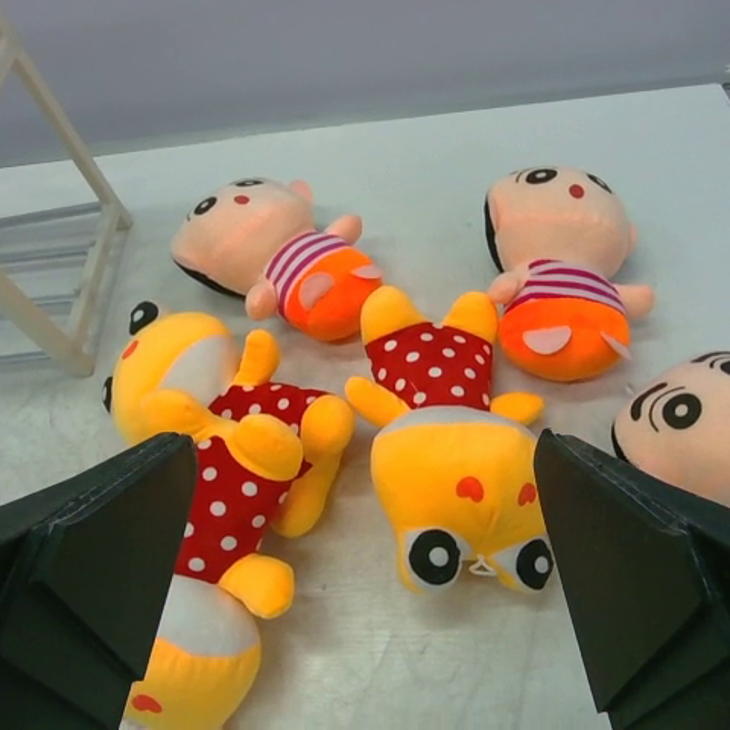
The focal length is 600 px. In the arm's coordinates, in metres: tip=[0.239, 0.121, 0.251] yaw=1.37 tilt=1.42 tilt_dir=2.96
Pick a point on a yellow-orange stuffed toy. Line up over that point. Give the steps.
Yellow-orange stuffed toy: at (453, 447)
Going straight down, the gripper lands at: (414, 591)
Gap right in the image ≈ 0.027 m
Gap up in the image ≈ 0.070 m
Image right, in the arm's axes = (cos(yaw), sin(yaw)) = (cos(1.37), sin(1.37)) = (0.199, 0.980)
Image up, in the arm's axes = (-sin(yaw), cos(yaw)) = (-0.980, 0.199)
Move = gap right · image right + gap up · image up = 0.027 · (0.199, 0.980) + 0.070 · (-0.980, 0.199) = (-0.063, 0.040) m
New position = tip + move = (0.239, 0.121) + (-0.063, 0.040) = (0.176, 0.161) m
Distance to move = √((-0.063)² + 0.040²) = 0.075 m
Lined up before the move (within 0.02 m)? 0.075 ≥ 0.02, so no
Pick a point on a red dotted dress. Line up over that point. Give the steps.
Red dotted dress: at (431, 364)
Going straight down, the gripper lands at: (414, 591)
Gap right in the image ≈ 0.016 m
Gap up in the image ≈ 0.140 m
Image right, in the arm's axes = (cos(yaw), sin(yaw)) = (cos(1.37), sin(1.37)) = (0.199, 0.980)
Image up, in the arm's axes = (-sin(yaw), cos(yaw)) = (-0.980, 0.199)
Move = gap right · image right + gap up · image up = 0.016 · (0.199, 0.980) + 0.140 · (-0.980, 0.199) = (-0.134, 0.044) m
New position = tip + move = (0.239, 0.121) + (-0.134, 0.044) = (0.105, 0.165) m
Distance to move = √((-0.134)² + 0.044²) = 0.141 m
Lined up before the move (within 0.02 m)? 0.141 ≥ 0.02, so no
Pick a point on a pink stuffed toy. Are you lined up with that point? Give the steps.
Pink stuffed toy: at (727, 426)
Going straight down, the gripper lands at: (414, 591)
Gap right in the image ≈ 0.170 m
Gap up in the image ≈ 0.072 m
Image right, in the arm's axes = (cos(yaw), sin(yaw)) = (cos(1.37), sin(1.37)) = (0.199, 0.980)
Image up, in the arm's axes = (-sin(yaw), cos(yaw)) = (-0.980, 0.199)
Move = gap right · image right + gap up · image up = 0.170 · (0.199, 0.980) + 0.072 · (-0.980, 0.199) = (-0.037, 0.181) m
New position = tip + move = (0.239, 0.121) + (-0.037, 0.181) = (0.202, 0.302) m
Distance to move = √((-0.037)² + 0.181²) = 0.185 m
Lined up (within 0.02 m)? 0.185 ≥ 0.02, so no
